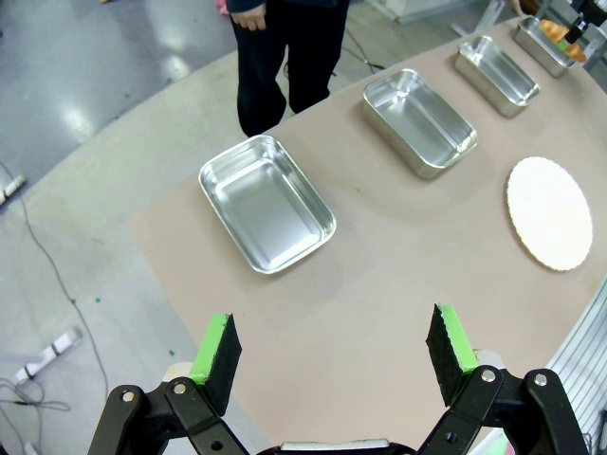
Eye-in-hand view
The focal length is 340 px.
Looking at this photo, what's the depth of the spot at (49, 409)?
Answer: 110 centimetres
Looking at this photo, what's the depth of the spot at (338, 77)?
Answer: 171 centimetres
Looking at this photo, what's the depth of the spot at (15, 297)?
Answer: 127 centimetres
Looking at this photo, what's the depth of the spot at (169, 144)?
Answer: 157 centimetres
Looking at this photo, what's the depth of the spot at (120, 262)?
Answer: 137 centimetres
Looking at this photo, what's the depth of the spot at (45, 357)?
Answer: 113 centimetres
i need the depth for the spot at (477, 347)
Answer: 45 centimetres
